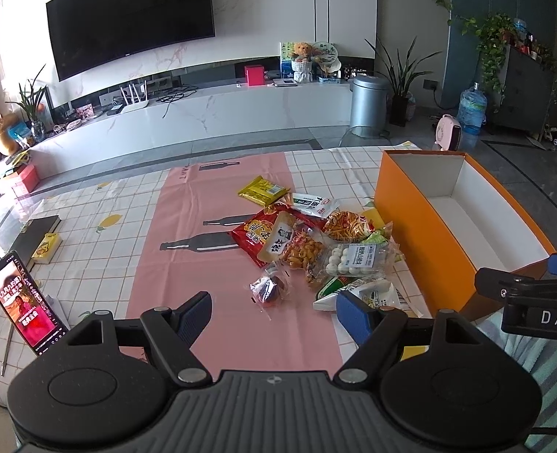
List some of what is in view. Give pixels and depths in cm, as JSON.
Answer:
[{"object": "crinkly snack packets", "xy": [309, 239], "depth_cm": 41.3}]

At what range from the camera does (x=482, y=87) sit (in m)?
1.773

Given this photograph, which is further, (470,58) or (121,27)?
(470,58)

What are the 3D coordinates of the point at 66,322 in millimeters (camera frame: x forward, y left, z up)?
(320, 337, -152)

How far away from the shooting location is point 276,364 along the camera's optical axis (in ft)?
0.978

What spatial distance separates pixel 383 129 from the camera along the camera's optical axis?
1.712m

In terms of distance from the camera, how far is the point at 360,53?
1.717 metres

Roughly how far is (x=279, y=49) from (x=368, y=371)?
2.037m

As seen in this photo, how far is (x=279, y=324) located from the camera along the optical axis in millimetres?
340

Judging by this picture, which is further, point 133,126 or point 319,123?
point 319,123

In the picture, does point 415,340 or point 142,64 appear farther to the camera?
point 142,64

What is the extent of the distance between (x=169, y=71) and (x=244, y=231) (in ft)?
5.782

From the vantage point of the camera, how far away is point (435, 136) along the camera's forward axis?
70.74 inches

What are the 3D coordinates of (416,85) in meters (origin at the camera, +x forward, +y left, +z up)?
(1.955, -1.217, 1.243)

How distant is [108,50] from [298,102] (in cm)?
138.2

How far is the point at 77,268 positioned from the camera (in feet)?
1.355

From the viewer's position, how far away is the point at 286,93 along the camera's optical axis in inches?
65.07

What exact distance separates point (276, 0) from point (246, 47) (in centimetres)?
41.1
